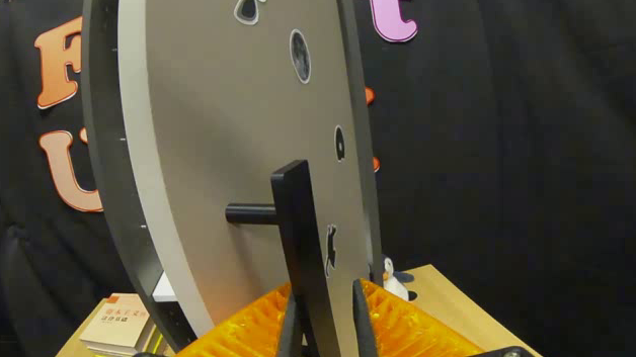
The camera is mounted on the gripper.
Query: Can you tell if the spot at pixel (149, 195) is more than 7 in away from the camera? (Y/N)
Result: N.
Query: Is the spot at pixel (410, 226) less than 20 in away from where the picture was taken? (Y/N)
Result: N.
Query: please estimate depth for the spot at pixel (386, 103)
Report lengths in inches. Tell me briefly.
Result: Estimated at 34.3 in.
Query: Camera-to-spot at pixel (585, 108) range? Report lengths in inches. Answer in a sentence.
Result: It's about 25.8 in away.
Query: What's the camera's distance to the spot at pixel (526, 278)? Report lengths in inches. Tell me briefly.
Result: Roughly 36.8 in from the viewpoint.
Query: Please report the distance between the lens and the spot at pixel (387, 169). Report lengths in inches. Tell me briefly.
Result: 36.0 in from the camera.
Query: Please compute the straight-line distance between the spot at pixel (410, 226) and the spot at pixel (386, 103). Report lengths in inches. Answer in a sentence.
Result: That's roughly 16.6 in.
